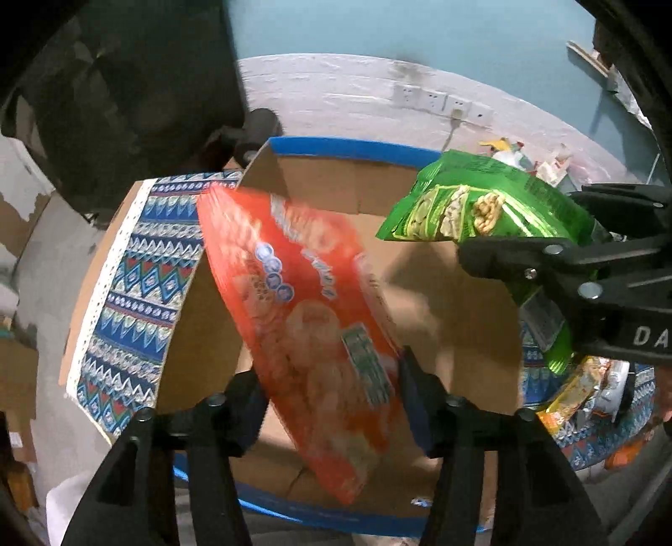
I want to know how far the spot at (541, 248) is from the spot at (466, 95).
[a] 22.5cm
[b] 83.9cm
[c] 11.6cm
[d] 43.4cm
b
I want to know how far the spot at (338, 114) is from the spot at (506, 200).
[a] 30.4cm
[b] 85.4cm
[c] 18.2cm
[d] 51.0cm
b
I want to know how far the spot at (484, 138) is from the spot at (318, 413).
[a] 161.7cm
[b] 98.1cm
b
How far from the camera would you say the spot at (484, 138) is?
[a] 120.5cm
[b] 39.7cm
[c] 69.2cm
c
